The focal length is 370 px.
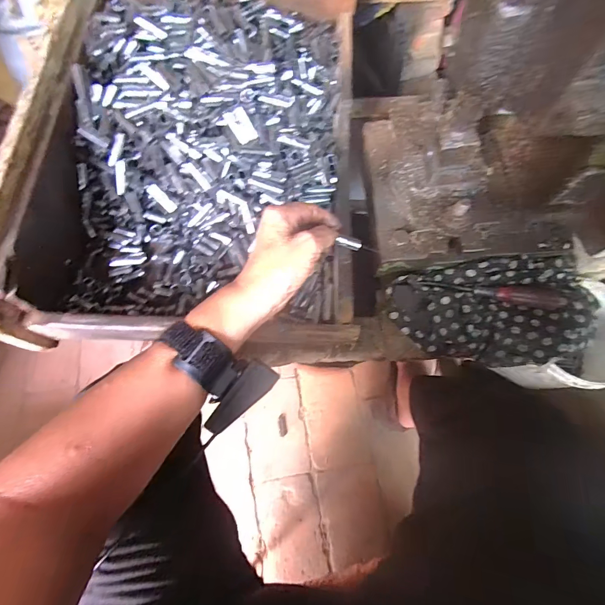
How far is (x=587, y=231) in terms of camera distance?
2.027ft

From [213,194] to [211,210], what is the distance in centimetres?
2.0

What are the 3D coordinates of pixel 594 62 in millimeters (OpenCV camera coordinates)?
(164, -135, 205)

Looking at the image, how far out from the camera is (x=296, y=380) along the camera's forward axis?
0.780 m

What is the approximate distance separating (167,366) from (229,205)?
0.773ft

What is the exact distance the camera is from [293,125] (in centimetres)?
44.3

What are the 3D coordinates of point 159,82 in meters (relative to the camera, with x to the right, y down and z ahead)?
(-0.171, -0.262, 0.429)

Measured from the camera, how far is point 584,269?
671 millimetres

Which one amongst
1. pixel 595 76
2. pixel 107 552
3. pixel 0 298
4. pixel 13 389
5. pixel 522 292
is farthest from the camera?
pixel 13 389

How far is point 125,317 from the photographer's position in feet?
1.319

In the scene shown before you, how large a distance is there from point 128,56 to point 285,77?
189 millimetres

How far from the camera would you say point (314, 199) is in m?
0.446

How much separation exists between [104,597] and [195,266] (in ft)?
1.025

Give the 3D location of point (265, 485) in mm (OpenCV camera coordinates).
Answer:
(-72, 353, 716)

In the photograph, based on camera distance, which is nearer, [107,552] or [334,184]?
[107,552]

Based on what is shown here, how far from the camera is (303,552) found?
68.2cm

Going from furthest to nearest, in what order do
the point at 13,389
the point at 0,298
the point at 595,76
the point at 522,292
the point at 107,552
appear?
the point at 13,389, the point at 522,292, the point at 0,298, the point at 107,552, the point at 595,76

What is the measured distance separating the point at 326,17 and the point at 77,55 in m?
0.336

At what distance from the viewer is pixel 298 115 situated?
44.3 centimetres

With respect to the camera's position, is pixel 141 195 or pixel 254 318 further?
pixel 141 195

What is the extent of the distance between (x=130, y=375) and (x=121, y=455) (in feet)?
0.178

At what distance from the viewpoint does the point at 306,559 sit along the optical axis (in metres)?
0.677

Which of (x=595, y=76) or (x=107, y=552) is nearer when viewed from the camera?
(x=595, y=76)
